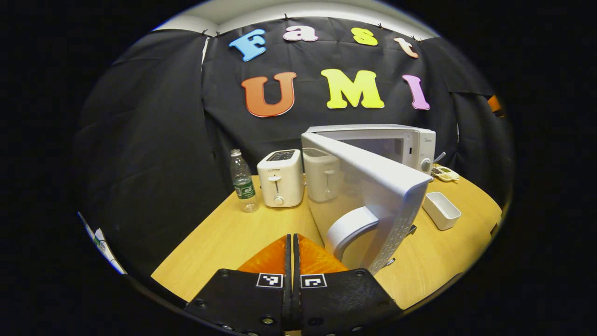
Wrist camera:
[INFO] depth reading for the microwave door (inches): 4.2
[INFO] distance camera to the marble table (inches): not visible
[INFO] can see the table: yes
[INFO] pixel of the white toaster: (280, 178)
